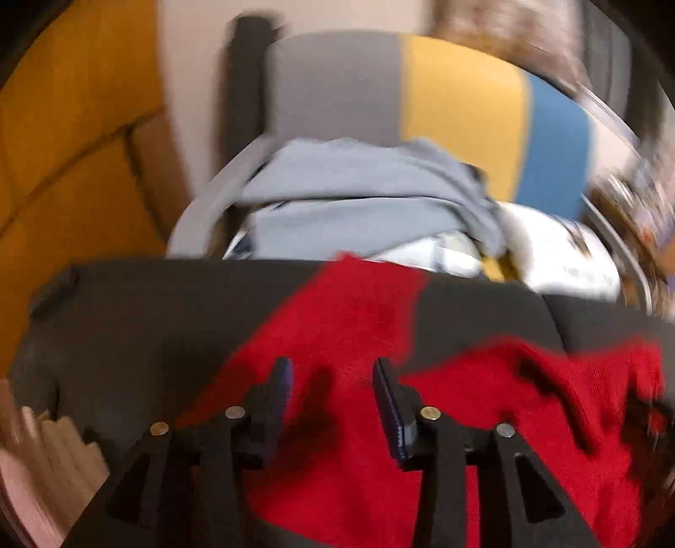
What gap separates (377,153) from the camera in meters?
0.551

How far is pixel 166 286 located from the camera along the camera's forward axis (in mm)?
277

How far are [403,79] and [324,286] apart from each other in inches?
25.14

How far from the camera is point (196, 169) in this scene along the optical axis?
992mm

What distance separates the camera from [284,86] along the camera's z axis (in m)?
0.548

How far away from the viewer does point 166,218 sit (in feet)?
2.839

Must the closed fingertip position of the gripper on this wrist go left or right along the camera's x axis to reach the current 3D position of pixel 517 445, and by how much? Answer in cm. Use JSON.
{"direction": "right", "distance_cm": 5.5}

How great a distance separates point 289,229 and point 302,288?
0.722 feet

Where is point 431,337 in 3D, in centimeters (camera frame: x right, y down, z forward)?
(9.7, 4.3, 23.6)

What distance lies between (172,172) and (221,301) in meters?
0.975

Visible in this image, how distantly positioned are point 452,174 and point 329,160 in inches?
11.58

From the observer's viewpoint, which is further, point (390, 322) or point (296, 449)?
point (390, 322)

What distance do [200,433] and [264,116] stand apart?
2.699 ft

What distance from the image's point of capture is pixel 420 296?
26.8 centimetres

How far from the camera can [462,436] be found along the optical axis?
0.210 feet

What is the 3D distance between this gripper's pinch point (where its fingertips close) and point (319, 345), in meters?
0.079

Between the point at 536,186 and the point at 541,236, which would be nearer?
the point at 541,236

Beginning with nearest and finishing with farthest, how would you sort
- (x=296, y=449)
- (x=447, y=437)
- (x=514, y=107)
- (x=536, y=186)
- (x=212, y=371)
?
(x=447, y=437), (x=296, y=449), (x=212, y=371), (x=514, y=107), (x=536, y=186)

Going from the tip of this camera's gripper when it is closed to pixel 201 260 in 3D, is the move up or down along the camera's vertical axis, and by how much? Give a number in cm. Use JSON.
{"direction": "up", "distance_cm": 7.7}

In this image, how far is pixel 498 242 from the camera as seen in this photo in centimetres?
55.7

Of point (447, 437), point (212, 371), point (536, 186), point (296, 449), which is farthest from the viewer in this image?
point (536, 186)

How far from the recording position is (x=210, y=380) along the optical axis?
0.669 feet

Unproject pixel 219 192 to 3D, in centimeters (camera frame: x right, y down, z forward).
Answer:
(-22.6, -20.2, 45.7)

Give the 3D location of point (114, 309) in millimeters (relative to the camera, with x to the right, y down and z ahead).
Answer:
(-287, 23, 252)

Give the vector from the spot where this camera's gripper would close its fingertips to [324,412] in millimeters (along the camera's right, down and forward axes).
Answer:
(-5, 52, 42)

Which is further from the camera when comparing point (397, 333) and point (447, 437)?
point (397, 333)

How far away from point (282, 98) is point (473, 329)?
733 millimetres
